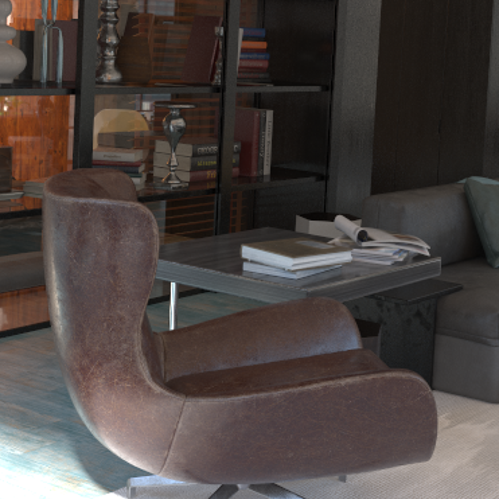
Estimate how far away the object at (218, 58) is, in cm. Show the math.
Edge pixels: (220, 24), (216, 86)
True span: about 32.1 cm
Span in pixels = sqrt((220 - 216)^2 + (86 - 24)^2) = 62 px
Focal length: about 1190 px
Depth = focal length * true span / span in pixels = 1190 * 32.1 / 62 = 616.1 cm
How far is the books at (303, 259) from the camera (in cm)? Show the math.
Edge pixels: (242, 263), (351, 253)
True span: about 36.0 cm
Span in pixels = sqrt((351 - 242)^2 + (263 - 253)^2) = 109 px
Depth = focal length * true span / span in pixels = 1190 * 36.0 / 109 = 393.0 cm
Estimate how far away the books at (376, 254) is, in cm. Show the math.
Edge pixels: (351, 254), (406, 255)
True span: about 19.6 cm
Span in pixels = sqrt((406 - 351)^2 + (255 - 254)^2) = 55 px
Depth = focal length * true span / span in pixels = 1190 * 19.6 / 55 = 424.1 cm
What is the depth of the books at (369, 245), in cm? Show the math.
Edge pixels: (329, 242), (408, 248)
True span: about 28.2 cm
Span in pixels = sqrt((408 - 329)^2 + (248 - 242)^2) = 79 px
Depth = focal length * true span / span in pixels = 1190 * 28.2 / 79 = 424.8 cm
